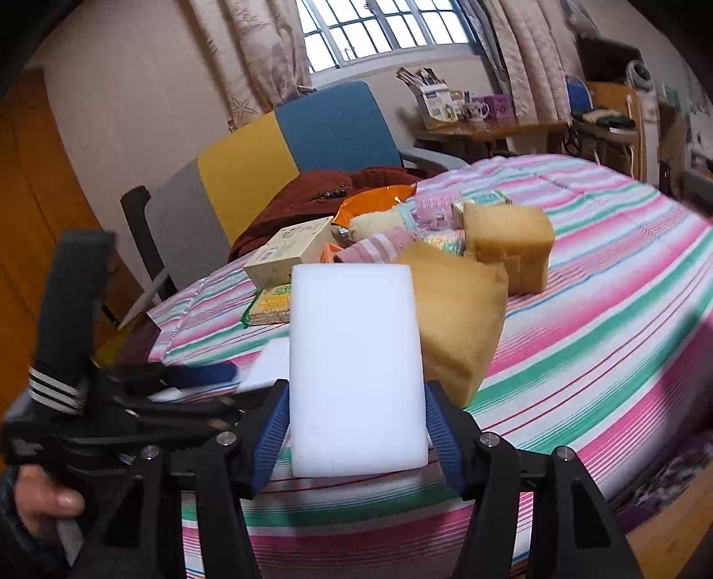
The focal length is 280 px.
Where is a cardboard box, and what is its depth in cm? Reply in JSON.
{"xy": [298, 244], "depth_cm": 31.8}
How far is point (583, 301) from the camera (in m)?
0.160
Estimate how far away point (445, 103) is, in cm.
91.9
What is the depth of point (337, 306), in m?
0.123
